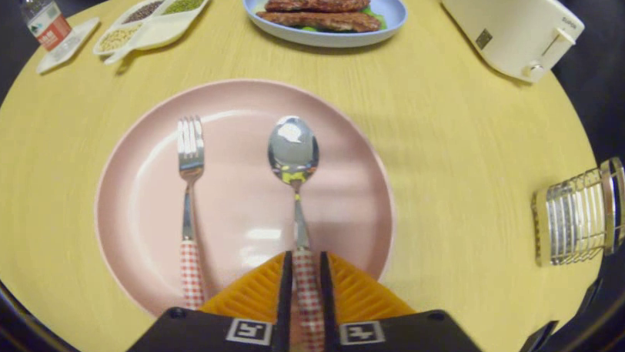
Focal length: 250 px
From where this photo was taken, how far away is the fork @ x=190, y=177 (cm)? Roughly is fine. approx. 16 cm
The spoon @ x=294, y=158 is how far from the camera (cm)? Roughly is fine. approx. 17 cm
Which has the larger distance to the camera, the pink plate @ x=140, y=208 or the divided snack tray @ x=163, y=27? the divided snack tray
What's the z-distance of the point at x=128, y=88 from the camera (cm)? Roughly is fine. approx. 19 cm
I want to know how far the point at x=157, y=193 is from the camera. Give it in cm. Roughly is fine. approx. 15 cm
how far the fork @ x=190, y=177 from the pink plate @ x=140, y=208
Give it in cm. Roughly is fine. approx. 5 cm
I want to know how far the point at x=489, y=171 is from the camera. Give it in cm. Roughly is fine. approx. 20 cm
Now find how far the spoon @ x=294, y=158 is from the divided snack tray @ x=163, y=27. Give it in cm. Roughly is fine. approx. 27 cm
